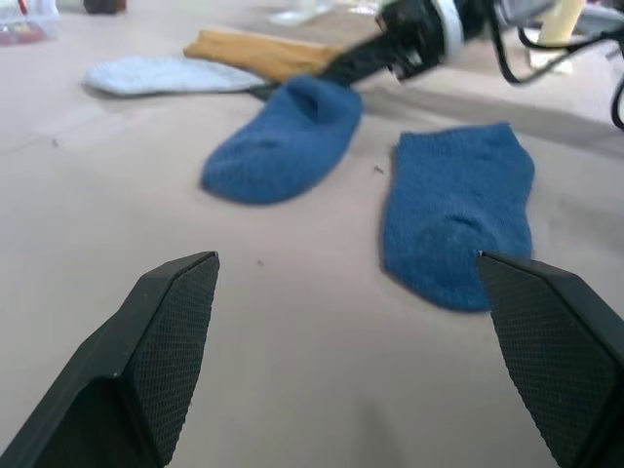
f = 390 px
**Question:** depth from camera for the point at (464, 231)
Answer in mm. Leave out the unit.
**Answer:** 168

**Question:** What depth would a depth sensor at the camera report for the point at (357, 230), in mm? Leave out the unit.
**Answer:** 191

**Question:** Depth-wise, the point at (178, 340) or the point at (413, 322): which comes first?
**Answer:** point at (178, 340)

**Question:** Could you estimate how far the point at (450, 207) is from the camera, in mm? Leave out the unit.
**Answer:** 191

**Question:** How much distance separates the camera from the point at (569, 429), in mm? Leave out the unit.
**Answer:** 66

